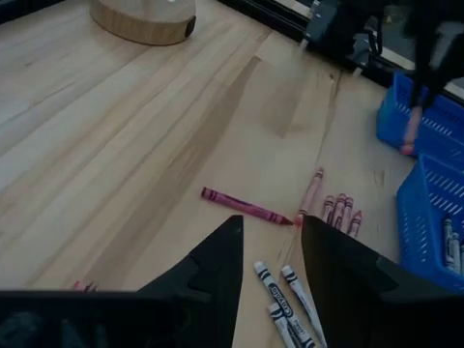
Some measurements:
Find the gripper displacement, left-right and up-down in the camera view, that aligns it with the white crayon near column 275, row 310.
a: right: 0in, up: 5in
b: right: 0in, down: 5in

b

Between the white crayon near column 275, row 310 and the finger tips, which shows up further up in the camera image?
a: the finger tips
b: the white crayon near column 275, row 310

a

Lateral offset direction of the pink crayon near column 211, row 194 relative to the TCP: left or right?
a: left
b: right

a

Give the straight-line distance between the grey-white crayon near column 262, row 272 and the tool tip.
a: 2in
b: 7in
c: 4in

b

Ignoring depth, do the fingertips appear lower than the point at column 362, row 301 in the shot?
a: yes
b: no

b

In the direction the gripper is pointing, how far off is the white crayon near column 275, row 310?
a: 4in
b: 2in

a

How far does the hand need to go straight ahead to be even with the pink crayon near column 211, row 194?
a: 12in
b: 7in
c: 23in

b

